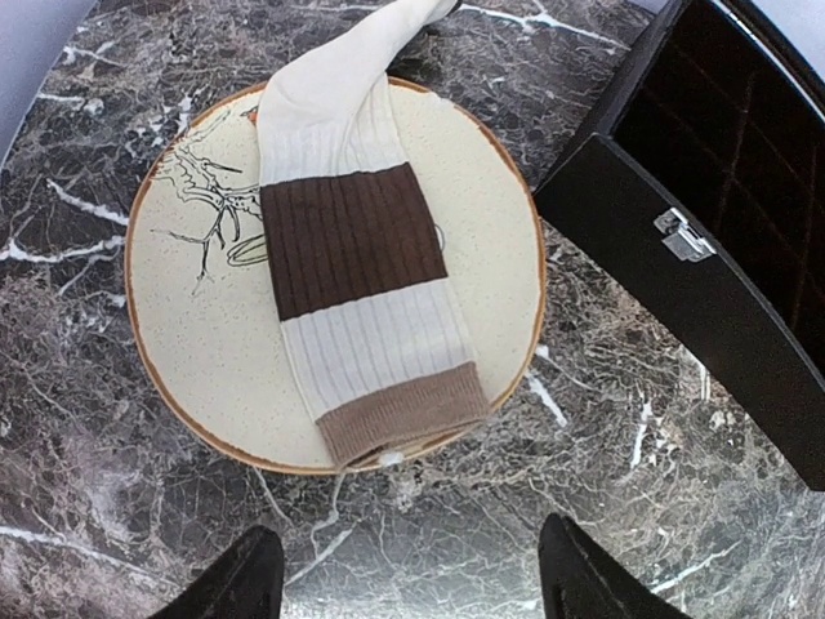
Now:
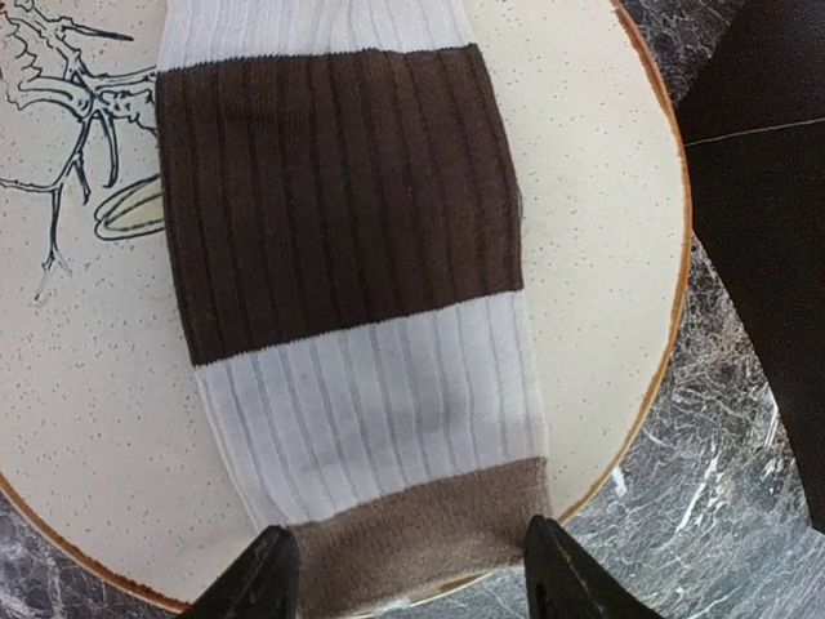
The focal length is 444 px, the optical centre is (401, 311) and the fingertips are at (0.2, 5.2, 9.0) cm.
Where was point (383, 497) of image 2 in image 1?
[382, 389]
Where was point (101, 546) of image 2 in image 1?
[215, 425]
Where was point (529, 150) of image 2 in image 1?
[443, 210]
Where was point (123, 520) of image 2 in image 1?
[231, 412]
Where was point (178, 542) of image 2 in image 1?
[263, 425]
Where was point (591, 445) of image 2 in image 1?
[506, 360]
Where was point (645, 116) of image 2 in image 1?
[503, 179]
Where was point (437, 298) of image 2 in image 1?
[401, 283]
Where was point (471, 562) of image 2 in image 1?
[436, 420]
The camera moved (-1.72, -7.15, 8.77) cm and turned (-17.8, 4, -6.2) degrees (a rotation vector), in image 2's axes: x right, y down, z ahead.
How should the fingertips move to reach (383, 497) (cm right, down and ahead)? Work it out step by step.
In image 1: (382, 389)
Lens distortion: small
With the camera's turn undone = (382, 389) rotated by (17.8, -4, 6.2) degrees = (350, 246)
Parallax in y = 246 - 497 = -251 px
Pixels from centre = 246 - 311 = -65 px
Depth = (focal length × move down - pixels from centre × move ahead) / parallax = (444 × (-7.15) - (-65) × 8.77) / (-251) = (-3174.6 - (-570.05)) / (-251) = -2604.55 / (-251) = 10.4 cm
Right of the camera ≈ -0.4 cm
Down from the camera ≈ 4.6 cm
From the fingertips = (right, down, depth) - fingertips = (-0.4, 4.6, 10.4) - (0.2, 5.2, 9.0) = (-0.6, -0.6, 1.4) cm
If I closed now, would that point be between the fingertips? maybe
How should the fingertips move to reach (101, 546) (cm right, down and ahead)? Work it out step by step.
In image 1: (215, 425)
Lens distortion: too large to triangulate
Depth ≈ 8.0 cm
Right of the camera ≈ -7.3 cm
Down from the camera ≈ 5.7 cm
From the fingertips = (right, down, depth) - fingertips = (-7.3, 5.7, 8.0) - (0.2, 5.2, 9.0) = (-7.5, 0.5, -1.0) cm
If I closed now, would that point be between the fingertips? no
